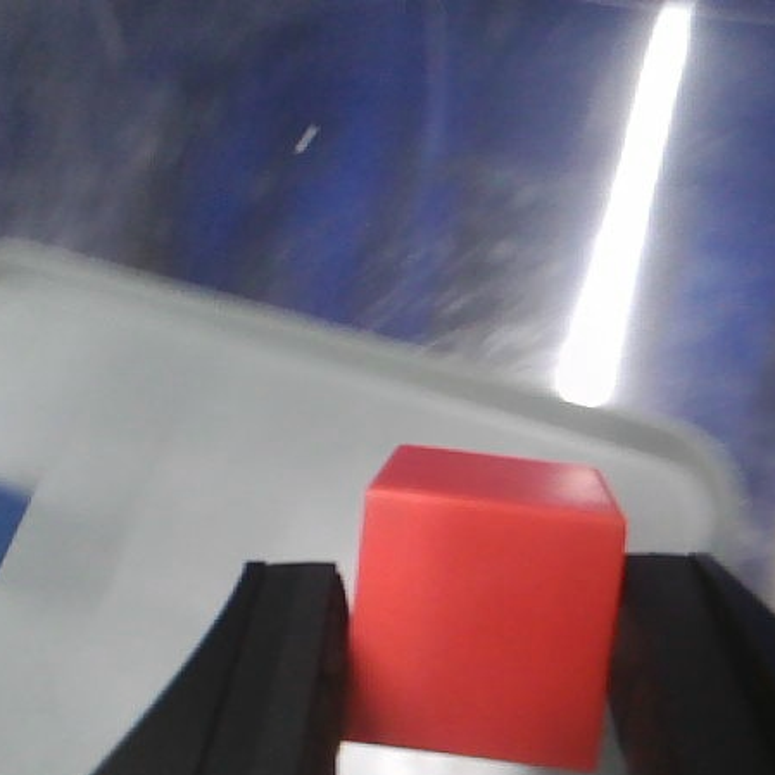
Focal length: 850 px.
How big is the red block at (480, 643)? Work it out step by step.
Physical size ≈ 4.0 cm
Opposite edges: (467, 752), (504, 458)
Size in pixels = √((504 − 467)² + (752 − 458)²) = 296 px
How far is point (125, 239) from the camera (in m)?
0.400
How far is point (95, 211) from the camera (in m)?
0.409
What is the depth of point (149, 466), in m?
0.343
